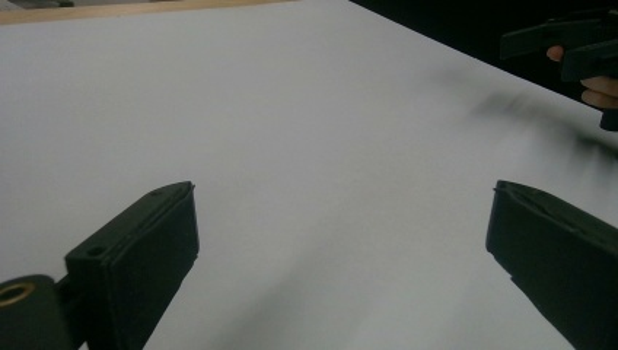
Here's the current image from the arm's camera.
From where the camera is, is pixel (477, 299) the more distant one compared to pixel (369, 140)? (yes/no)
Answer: no
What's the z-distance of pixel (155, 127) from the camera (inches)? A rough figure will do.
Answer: 9
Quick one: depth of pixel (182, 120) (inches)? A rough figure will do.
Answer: 9
